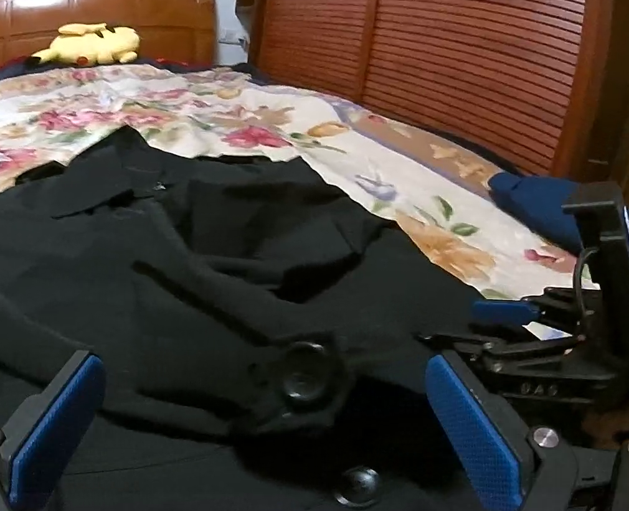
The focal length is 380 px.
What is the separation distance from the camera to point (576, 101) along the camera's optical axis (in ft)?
2.015

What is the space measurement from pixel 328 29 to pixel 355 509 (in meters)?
1.356

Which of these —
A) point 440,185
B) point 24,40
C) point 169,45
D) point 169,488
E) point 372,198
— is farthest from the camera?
point 169,45

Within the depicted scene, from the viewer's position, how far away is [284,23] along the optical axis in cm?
134.8

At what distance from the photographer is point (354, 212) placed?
16.51 inches

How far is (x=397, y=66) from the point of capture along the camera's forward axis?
988mm

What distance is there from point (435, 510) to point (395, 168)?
56.9cm

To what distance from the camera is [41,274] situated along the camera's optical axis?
9.19 inches

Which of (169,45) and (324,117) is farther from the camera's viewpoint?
(169,45)

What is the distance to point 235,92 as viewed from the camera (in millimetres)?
1074

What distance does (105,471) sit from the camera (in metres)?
0.147

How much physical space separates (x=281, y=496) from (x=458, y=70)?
38.33 inches

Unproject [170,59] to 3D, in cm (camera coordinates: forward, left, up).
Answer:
(157.8, 66.6, 94.7)

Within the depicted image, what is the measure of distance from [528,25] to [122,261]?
2.970ft

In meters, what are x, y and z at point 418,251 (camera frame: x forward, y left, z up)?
(0.390, -0.109, 0.004)

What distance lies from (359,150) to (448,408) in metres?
0.646

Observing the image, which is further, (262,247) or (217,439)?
(262,247)

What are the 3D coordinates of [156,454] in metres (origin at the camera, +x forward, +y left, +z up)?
(0.164, 0.077, -0.101)

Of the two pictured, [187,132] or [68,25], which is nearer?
[187,132]

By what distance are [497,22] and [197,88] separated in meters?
0.912

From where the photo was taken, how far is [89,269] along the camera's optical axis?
0.259 metres

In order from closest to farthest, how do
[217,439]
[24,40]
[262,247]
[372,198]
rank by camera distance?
1. [217,439]
2. [262,247]
3. [372,198]
4. [24,40]

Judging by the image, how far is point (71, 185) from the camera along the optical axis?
37.6cm
